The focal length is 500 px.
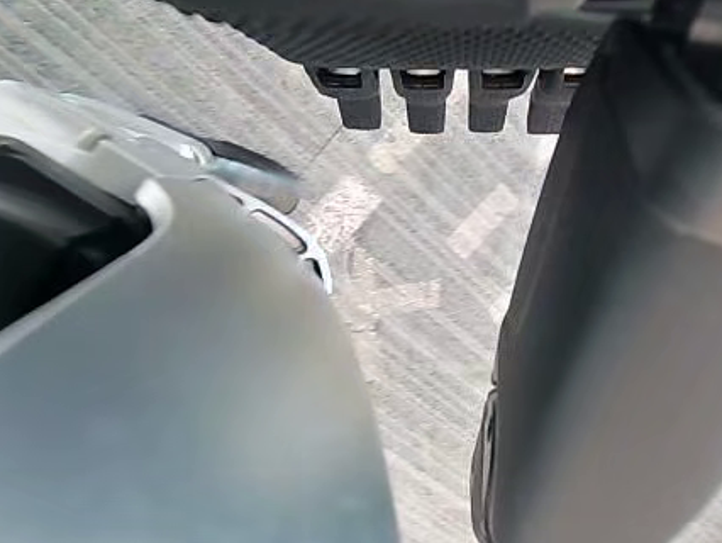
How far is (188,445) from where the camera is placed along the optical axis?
7.5 cm

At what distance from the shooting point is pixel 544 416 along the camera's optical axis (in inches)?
2.33

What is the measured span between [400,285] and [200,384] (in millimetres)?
616

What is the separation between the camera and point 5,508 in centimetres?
5.3

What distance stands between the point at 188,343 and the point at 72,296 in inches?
0.73

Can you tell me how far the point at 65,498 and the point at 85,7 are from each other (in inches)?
24.29

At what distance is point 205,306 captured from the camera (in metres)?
0.10

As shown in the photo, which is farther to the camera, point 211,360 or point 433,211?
point 433,211

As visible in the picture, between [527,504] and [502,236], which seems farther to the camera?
[502,236]

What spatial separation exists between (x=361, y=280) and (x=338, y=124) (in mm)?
202

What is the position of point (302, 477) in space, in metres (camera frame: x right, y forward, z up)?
(-0.009, 0.085, -0.033)

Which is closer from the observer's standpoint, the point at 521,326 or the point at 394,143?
the point at 521,326

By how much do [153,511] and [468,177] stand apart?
636 millimetres

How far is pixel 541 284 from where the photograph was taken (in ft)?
0.19

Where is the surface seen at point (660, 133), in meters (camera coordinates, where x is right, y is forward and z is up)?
(0.027, 0.042, 0.012)

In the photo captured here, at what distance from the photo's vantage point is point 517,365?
6.4 centimetres

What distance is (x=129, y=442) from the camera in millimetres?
96

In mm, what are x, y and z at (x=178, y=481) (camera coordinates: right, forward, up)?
(-32, 98, -37)

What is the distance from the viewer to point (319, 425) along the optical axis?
3.86 inches

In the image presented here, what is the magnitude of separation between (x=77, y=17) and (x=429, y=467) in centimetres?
71.3

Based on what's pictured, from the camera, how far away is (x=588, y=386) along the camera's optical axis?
0.05 metres

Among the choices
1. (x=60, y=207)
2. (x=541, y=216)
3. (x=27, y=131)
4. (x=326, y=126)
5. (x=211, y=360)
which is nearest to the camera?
(x=541, y=216)

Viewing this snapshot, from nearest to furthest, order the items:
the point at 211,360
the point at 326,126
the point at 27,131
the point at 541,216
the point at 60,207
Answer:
the point at 541,216 < the point at 211,360 < the point at 60,207 < the point at 27,131 < the point at 326,126
